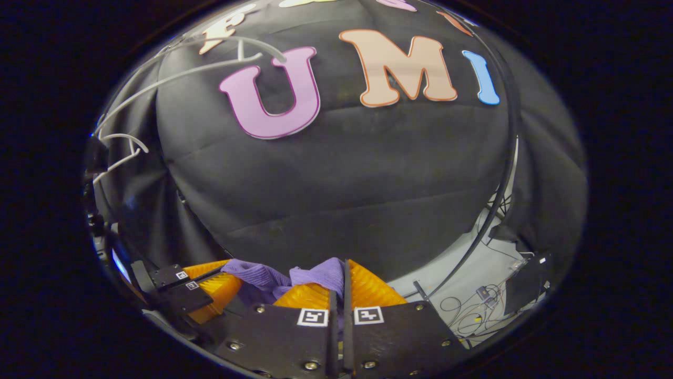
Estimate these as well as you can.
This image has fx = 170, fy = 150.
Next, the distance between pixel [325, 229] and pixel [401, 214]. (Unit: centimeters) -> roughly 28.2 cm
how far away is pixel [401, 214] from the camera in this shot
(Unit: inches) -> roughly 22.8 in
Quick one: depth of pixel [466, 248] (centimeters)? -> roughly 97.6 cm
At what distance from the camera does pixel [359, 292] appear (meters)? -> roughly 0.088 m
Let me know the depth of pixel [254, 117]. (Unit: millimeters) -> roughly 396 mm
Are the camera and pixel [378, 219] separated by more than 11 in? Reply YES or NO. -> YES
